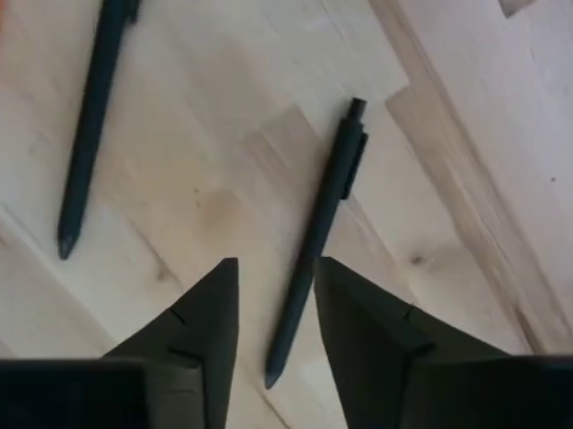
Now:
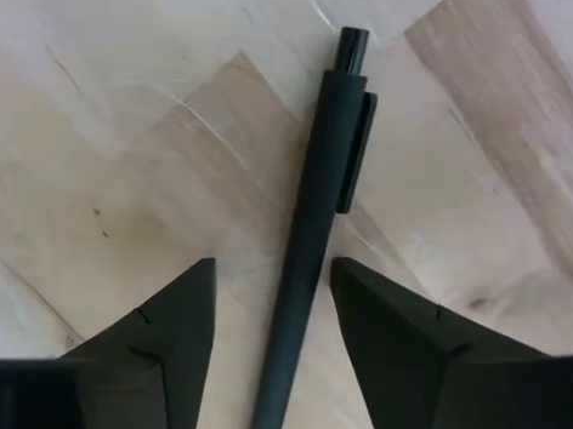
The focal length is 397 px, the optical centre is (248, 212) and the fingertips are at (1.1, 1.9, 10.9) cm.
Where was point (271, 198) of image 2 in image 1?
[302, 185]
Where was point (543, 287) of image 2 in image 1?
[453, 253]
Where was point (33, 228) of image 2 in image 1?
[156, 198]
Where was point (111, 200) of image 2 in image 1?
[206, 183]
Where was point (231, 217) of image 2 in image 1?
[277, 195]
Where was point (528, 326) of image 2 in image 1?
[445, 276]
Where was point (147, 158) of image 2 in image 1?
[233, 158]
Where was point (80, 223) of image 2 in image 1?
[184, 197]
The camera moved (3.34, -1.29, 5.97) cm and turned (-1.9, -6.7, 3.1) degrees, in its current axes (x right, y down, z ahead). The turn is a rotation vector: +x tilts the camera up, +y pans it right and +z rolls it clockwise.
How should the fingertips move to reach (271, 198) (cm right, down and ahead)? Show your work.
In image 1: (302, 185)
Lens distortion: small
Without the rotation = (302, 185) rotated by (1.9, 6.7, -3.1) degrees = (349, 167)
Disparity in x = 349 - 271 = 78 px
Pixels from centre = 349 - 248 = 101 px
Depth = (focal length * move right - pixels from centre * move ahead) / disparity = (397 * 3.34 - 101 * 5.97) / 78 = (1325.98 - 602.97) / 78 = 723.01 / 78 = 9.3 cm
Right of the camera = (x - centre x) * depth / focal length = (271 - 248) * 9.3 / 397 = 0.5 cm
Down from the camera = (y - centre y) * depth / focal length = (198 - 212) * 9.3 / 397 = -0.3 cm
Offset = (right, down, depth) - fingertips = (0.5, -0.3, 9.3) - (1.1, 1.9, 10.9) = (-0.6, -2.2, -1.6) cm
If I closed now, would that point be between the fingertips? no
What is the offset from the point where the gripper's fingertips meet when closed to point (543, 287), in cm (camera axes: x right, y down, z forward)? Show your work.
In image 1: (453, 253)
Lens distortion: small
Without the rotation = (453, 253) rotated by (1.9, 6.7, -3.1) degrees = (517, 229)
Disparity in y = 229 - 287 = -58 px
Pixels from centre = 229 - 212 = 17 px
Depth = (focal length * move down - pixels from centre * move ahead) / disparity = (397 * (-1.29) - 17 * 5.97) / (-58) = (-512.13 - 101.49) / (-58) = -613.62 / (-58) = 10.6 cm
Right of the camera ≈ 8.0 cm
Down from the camera ≈ 2.1 cm
Offset = (right, down, depth) - fingertips = (8.0, 2.1, 10.6) - (1.1, 1.9, 10.9) = (6.9, 0.2, -0.3) cm
If I closed now, would that point be between the fingertips? no
